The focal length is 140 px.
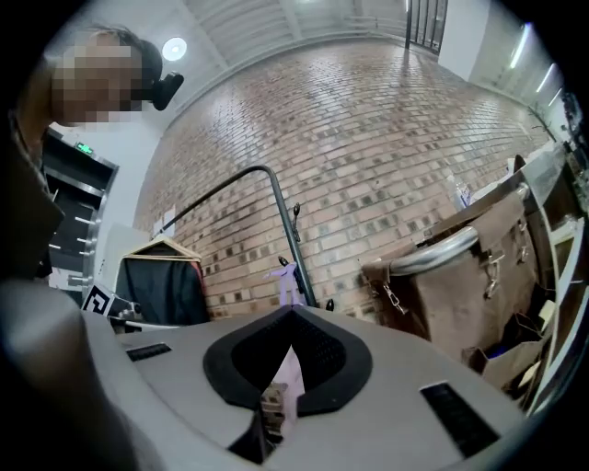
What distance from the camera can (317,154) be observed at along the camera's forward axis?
0.71 m

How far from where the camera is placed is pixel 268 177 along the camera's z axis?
2.496 feet

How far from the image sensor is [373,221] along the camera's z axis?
555mm

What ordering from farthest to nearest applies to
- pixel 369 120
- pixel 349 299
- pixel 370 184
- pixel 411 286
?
1. pixel 369 120
2. pixel 370 184
3. pixel 349 299
4. pixel 411 286

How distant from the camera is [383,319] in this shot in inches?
17.87

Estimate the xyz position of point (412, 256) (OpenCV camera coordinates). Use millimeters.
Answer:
(156, 28, 151)

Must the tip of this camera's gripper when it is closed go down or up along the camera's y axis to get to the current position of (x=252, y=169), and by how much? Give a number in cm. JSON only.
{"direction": "up", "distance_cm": 31.9}

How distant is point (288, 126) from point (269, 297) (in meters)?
1.08

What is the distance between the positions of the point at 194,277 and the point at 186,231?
408 millimetres

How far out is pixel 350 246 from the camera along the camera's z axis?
56.0 centimetres

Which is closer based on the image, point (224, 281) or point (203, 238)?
point (224, 281)

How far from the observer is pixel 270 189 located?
73.5cm

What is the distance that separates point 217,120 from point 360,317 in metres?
2.11

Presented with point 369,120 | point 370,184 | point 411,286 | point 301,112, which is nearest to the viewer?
point 411,286

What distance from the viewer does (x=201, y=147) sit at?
1.12 meters

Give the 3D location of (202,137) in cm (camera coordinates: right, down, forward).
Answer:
(-103.5, -108.6, 118.7)

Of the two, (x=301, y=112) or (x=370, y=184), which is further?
(x=301, y=112)

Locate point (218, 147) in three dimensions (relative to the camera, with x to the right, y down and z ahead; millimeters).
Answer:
(-667, -764, 1008)

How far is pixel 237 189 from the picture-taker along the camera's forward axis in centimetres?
80.6

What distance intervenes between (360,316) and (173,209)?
1.56m

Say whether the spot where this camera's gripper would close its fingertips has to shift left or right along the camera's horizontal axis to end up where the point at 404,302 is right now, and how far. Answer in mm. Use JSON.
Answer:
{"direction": "right", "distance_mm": 193}

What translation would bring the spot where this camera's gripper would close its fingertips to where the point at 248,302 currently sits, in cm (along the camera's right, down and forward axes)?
(-22.0, 27.9, 52.1)

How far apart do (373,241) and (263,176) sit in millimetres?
677

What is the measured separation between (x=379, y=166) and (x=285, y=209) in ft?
1.81

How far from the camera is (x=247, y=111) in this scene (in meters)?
1.05

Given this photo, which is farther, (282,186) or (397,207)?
(282,186)

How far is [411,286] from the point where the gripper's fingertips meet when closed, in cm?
18.5
